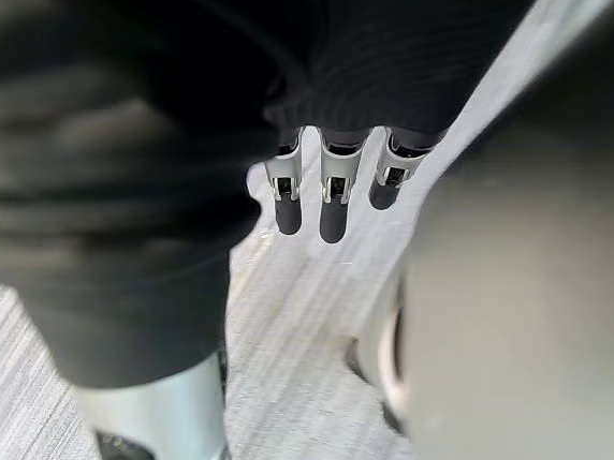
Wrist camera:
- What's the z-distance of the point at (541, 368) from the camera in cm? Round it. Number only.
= 9
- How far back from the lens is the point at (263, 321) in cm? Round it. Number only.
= 64
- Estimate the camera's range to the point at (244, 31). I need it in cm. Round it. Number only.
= 4
